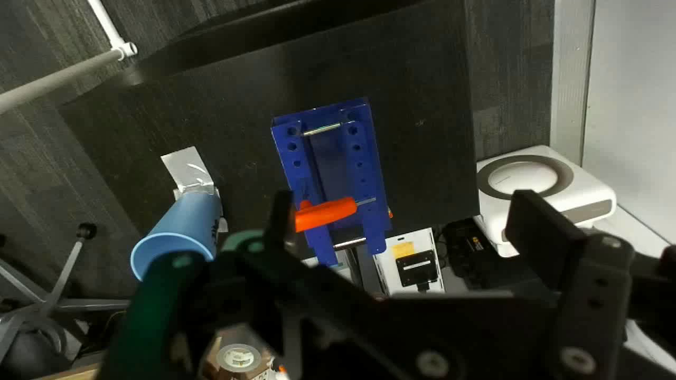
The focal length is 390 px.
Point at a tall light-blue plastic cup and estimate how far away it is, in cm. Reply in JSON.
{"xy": [184, 231], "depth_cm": 41.9}
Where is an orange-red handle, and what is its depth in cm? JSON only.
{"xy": [322, 214], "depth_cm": 36.8}
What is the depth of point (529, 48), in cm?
135.9
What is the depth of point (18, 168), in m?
1.494
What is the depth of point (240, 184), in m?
0.537
